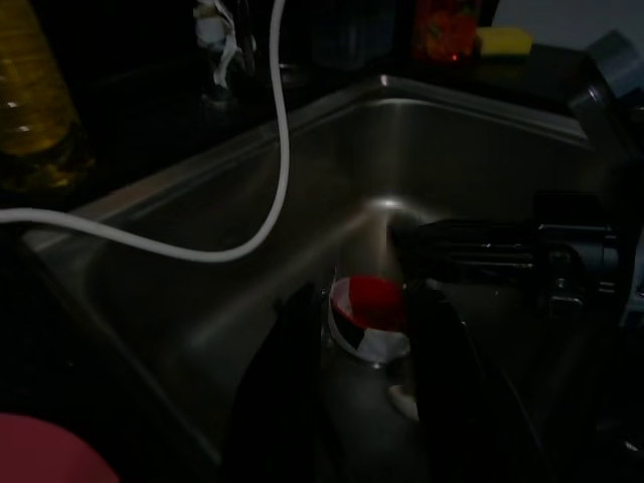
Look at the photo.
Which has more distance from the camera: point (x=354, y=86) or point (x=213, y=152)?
That would be point (x=354, y=86).

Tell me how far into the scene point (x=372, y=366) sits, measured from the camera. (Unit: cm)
Looks like 44.6 centimeters.

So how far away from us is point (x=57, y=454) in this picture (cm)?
Looks like 16.0 centimeters.

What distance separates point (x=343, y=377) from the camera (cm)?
That's 43.9 centimeters.

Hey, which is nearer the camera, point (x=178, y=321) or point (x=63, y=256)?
Going with point (x=63, y=256).

